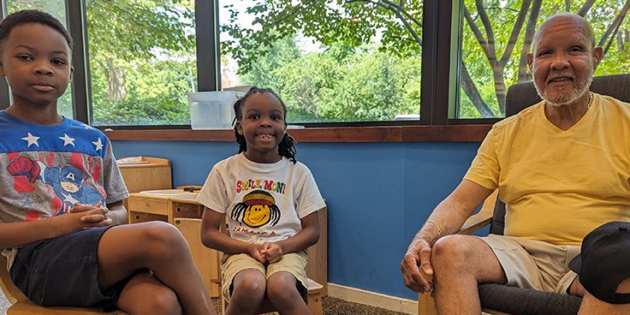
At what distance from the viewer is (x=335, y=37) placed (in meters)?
2.20

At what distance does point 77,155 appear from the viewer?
42.8 inches

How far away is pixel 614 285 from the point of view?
777 mm

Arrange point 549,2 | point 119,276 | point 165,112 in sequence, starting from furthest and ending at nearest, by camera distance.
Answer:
1. point 165,112
2. point 549,2
3. point 119,276

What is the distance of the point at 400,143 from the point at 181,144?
1381 mm

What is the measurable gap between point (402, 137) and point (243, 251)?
0.82 metres

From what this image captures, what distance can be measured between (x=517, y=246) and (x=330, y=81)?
1385 millimetres

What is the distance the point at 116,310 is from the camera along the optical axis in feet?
3.04

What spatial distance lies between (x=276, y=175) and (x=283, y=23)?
4.17 feet

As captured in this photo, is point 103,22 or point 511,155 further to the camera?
point 103,22

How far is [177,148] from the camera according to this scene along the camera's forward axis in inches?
102

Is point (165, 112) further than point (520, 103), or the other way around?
point (165, 112)

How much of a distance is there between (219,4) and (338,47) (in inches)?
34.3

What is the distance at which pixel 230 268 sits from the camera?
1.23m

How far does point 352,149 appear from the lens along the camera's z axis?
1.91 m

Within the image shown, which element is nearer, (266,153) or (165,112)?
(266,153)

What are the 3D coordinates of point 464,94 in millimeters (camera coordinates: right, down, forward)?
(650, -274, 1874)

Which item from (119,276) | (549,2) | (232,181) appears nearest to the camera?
(119,276)

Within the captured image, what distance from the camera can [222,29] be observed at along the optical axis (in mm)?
2606

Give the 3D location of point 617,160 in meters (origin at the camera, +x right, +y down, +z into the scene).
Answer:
(0.76, 0.01, 1.08)

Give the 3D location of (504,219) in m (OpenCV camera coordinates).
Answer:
(0.58, 0.19, 1.30)

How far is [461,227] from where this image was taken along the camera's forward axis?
1.21 metres

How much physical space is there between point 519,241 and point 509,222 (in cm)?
10
